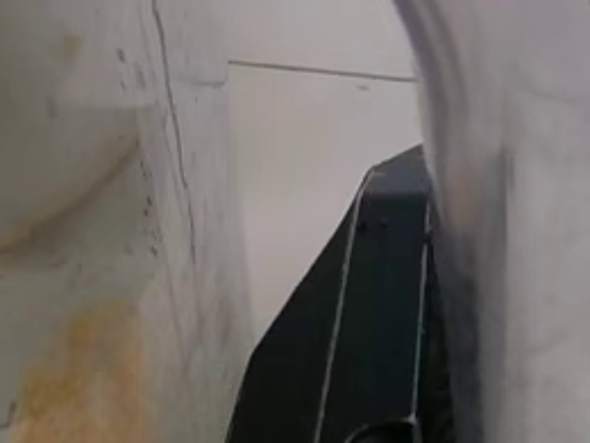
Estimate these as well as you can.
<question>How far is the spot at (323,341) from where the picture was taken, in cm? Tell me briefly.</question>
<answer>Approximately 6.6 centimeters.</answer>
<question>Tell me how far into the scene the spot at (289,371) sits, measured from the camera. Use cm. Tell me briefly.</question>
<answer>Approximately 6.5 centimeters.</answer>
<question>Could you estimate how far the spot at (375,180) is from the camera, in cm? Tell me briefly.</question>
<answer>About 7.8 centimeters.</answer>
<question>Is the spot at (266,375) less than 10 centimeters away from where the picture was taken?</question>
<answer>yes</answer>
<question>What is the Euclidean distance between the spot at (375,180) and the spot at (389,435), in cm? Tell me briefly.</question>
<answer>About 2.4 centimeters, straight-line.</answer>
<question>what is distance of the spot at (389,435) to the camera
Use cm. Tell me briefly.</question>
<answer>It's roughly 6.1 centimeters from the lens.</answer>
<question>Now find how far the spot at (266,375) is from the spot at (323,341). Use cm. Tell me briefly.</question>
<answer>Around 0.5 centimeters, point to point.</answer>
